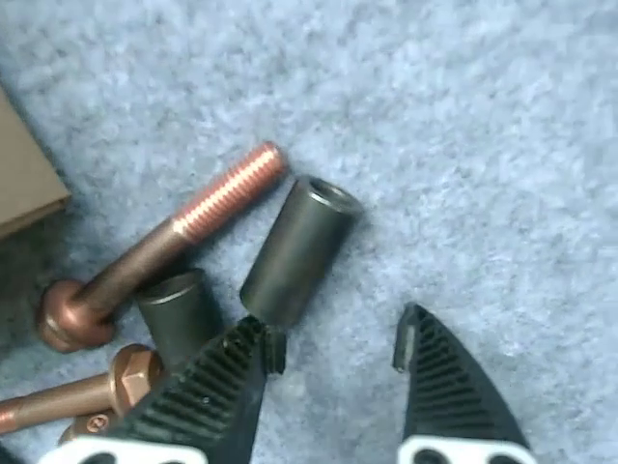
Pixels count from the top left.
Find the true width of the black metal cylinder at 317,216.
approx. 0.016m
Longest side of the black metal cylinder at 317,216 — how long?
approx. 0.036m
